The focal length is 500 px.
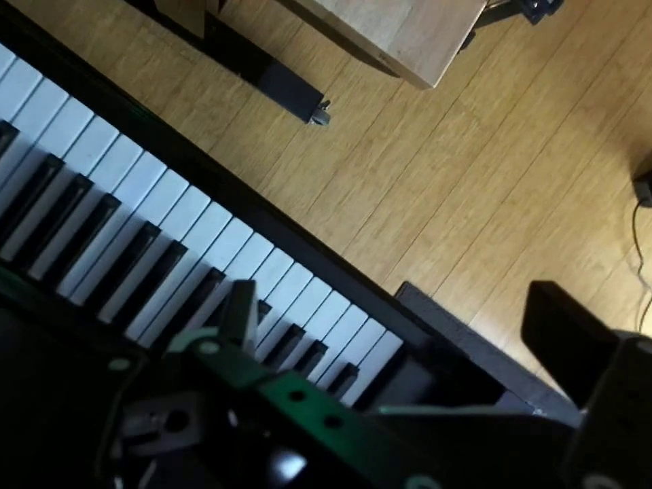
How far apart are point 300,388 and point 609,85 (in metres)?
1.579

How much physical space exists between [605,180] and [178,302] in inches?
53.47

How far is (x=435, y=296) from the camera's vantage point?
139.1 cm

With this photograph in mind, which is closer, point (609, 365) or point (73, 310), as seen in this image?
point (609, 365)

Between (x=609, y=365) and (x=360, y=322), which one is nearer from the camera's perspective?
(x=609, y=365)

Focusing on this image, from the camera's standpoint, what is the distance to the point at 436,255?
4.482 ft

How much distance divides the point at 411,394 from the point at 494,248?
97.0 cm

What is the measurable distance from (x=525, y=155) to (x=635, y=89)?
0.359 metres

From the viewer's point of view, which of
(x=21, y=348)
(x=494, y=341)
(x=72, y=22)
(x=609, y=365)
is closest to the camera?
(x=609, y=365)

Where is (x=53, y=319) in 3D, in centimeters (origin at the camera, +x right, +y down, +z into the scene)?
(-22.4, 6.2, 39.6)

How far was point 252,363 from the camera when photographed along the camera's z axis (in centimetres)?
10.9

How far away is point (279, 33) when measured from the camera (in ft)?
3.879

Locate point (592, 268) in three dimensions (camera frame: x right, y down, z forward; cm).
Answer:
(75.2, 6.8, 146.5)

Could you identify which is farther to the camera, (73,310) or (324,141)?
(324,141)

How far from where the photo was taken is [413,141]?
1.305 meters

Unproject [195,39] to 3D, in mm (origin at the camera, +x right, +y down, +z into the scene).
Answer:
(-281, -442, 1056)

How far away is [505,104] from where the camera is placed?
4.400 feet

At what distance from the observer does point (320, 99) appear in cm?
112.3

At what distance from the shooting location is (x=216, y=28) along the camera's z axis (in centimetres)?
104.5

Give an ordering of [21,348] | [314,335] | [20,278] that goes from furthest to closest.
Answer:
[314,335] → [20,278] → [21,348]

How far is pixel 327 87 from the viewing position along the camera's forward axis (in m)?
1.229

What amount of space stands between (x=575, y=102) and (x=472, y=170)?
1.100 ft

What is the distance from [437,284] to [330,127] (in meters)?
0.514
